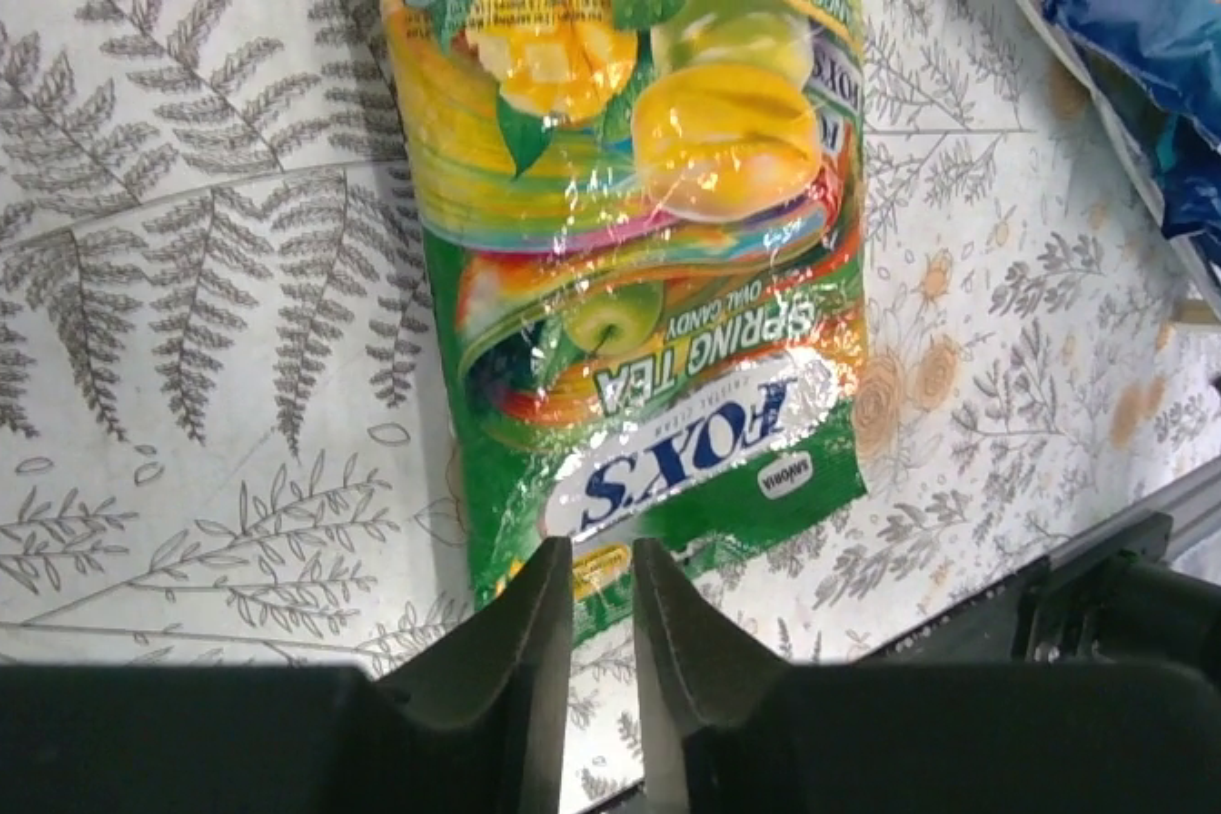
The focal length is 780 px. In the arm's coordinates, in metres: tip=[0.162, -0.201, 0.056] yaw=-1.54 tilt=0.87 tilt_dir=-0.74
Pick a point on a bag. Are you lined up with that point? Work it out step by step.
Bag: at (631, 128)
Where the gripper would land if it went straight down: (528, 504)
Offset right in the image ≈ 0.018 m
Offset up in the image ≈ 0.076 m
Image right, in the arm's axes = (cos(yaw), sin(yaw)) = (cos(-1.54), sin(-1.54)) = (0.031, -1.000)
Image up, in the arm's axes = (-sin(yaw), cos(yaw)) = (1.000, 0.031)
Move = offset right × image right + offset up × image up = 0.018 × (0.031, -1.000) + 0.076 × (1.000, 0.031) = (0.077, -0.016) m
Target = tip + move = (0.162, -0.201) + (0.077, -0.016) = (0.239, -0.217) m
Length of the move = √(0.077² + (-0.016)²) = 0.079 m
Lined up (within 0.02 m)? 0.079 ≥ 0.02, so no
